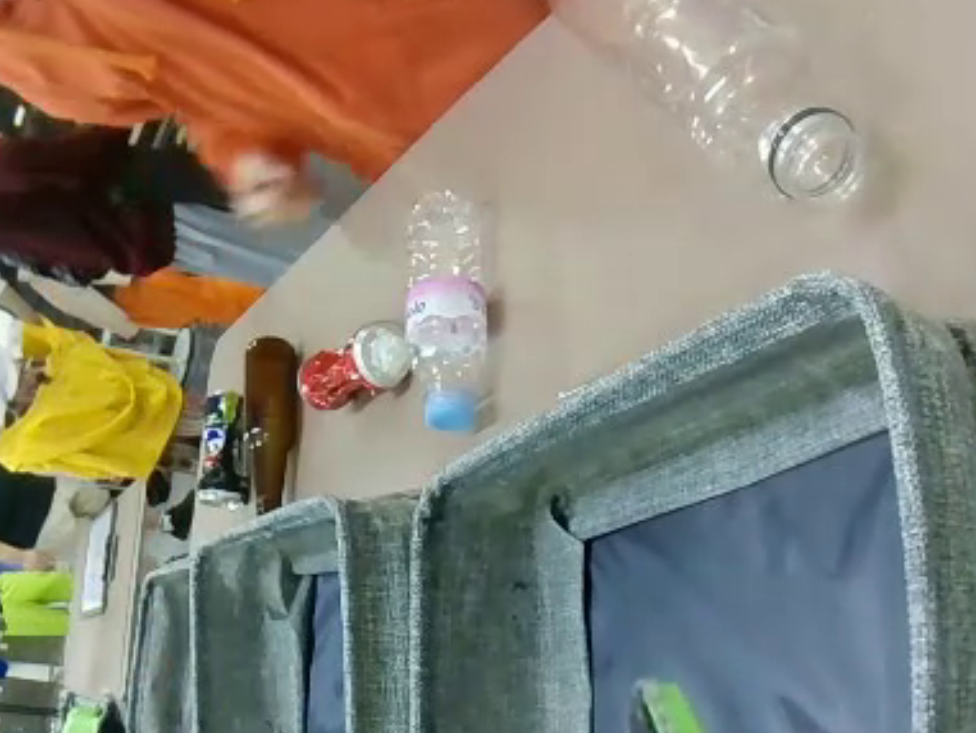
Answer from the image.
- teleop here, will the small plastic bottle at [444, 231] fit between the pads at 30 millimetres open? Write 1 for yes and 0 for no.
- 0
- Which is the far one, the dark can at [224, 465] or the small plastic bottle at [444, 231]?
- the dark can
